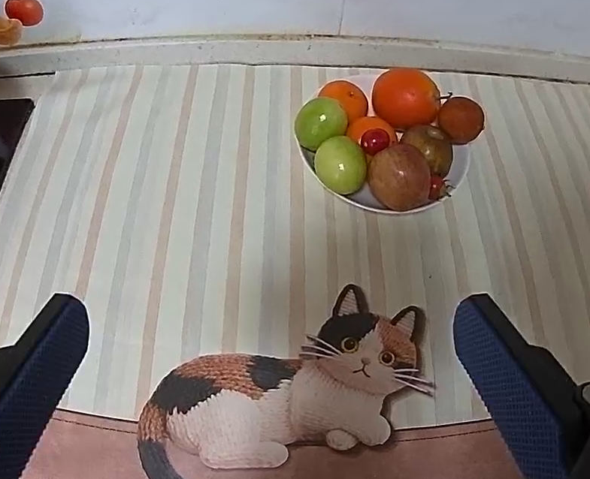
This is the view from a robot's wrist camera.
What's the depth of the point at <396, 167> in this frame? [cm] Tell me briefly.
The point at <396, 167> appears at a camera distance of 42.7 cm.
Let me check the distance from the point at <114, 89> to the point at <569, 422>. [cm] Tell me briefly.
The distance of the point at <114, 89> from the point at <569, 422> is about 62.7 cm.
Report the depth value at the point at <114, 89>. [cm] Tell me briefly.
The point at <114, 89> appears at a camera distance of 56.9 cm.
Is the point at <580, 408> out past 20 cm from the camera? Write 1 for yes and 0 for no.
0
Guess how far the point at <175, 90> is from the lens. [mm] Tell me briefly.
The point at <175, 90> appears at a camera distance of 571 mm.
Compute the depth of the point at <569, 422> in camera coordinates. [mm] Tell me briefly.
The camera is separated from the point at <569, 422> by 71 mm.
